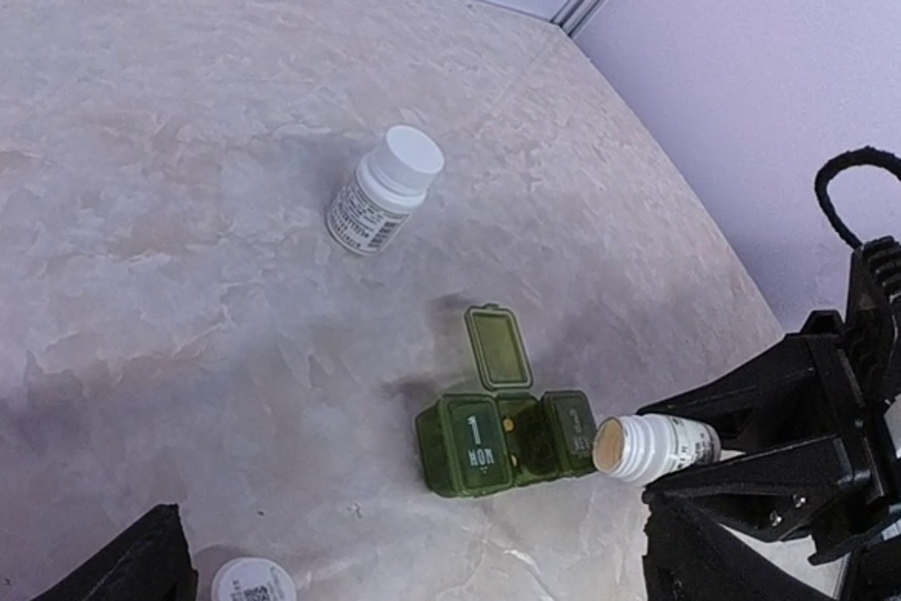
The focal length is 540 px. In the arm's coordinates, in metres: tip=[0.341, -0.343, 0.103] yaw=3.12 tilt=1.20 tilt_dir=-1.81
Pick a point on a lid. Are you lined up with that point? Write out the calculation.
Lid: pixel (252, 594)
Going straight down, the gripper lands at: (287, 577)
Error right in the picture ~ -0.011 m
Error up in the picture ~ -0.007 m
Picture right, in the arm's axes = (cos(yaw), sin(yaw)) = (cos(3.12), sin(3.12)) = (-1.000, 0.022)
Picture up, in the arm's axes = (-sin(yaw), cos(yaw)) = (-0.022, -1.000)
Move = error right * picture right + error up * picture up = -0.011 * (-1.000, 0.022) + (-0.007) * (-0.022, -1.000) = (0.011, 0.007) m
New position = tip + move = (0.341, -0.343) + (0.011, 0.007) = (0.352, -0.336) m
Distance to move = sqrt(0.011**2 + 0.007**2) = 0.013 m
Lined up (within 0.02 m)? 0.013 < 0.02, so yes
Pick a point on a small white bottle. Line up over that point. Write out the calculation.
Small white bottle: pixel (389, 182)
Going straight down, the gripper lands at: (287, 577)
Error right in the picture ~ 0.016 m
Error up in the picture ~ 0.151 m
Picture right, in the arm's axes = (cos(yaw), sin(yaw)) = (cos(3.12), sin(3.12)) = (-1.000, 0.022)
Picture up, in the arm's axes = (-sin(yaw), cos(yaw)) = (-0.022, -1.000)
Move = error right * picture right + error up * picture up = 0.016 * (-1.000, 0.022) + 0.151 * (-0.022, -1.000) = (-0.019, -0.151) m
New position = tip + move = (0.341, -0.343) + (-0.019, -0.151) = (0.322, -0.494) m
Distance to move = sqrt((-0.019)**2 + (-0.151)**2) = 0.152 m
Lined up before the move (within 0.02 m)? 0.152 >= 0.02, so no
